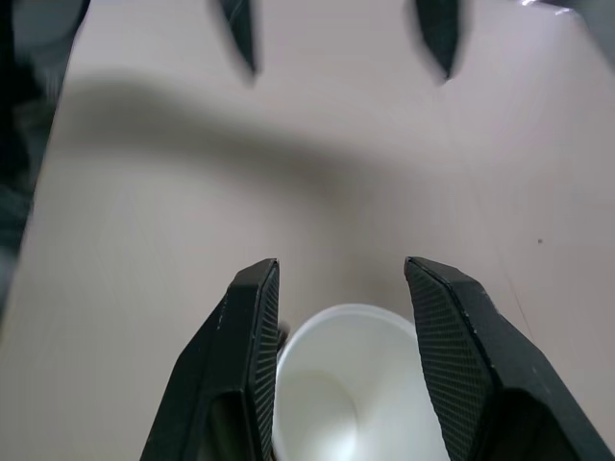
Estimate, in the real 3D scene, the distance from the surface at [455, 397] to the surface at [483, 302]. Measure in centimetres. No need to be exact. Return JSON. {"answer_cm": 2}
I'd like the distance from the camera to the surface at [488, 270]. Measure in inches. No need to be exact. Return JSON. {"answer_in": 14}
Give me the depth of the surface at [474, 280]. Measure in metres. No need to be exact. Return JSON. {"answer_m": 0.08}
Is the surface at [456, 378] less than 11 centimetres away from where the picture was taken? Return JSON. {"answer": true}
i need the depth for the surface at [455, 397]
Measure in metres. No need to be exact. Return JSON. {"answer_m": 0.07}
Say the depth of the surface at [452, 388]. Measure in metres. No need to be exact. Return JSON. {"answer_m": 0.07}
